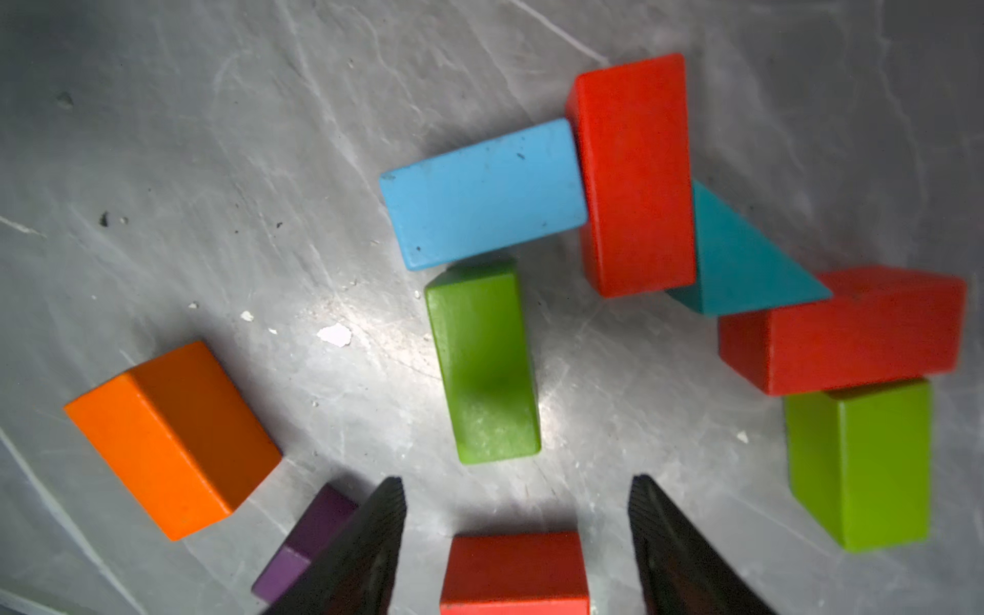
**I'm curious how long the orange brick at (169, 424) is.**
approximately 5.9 cm

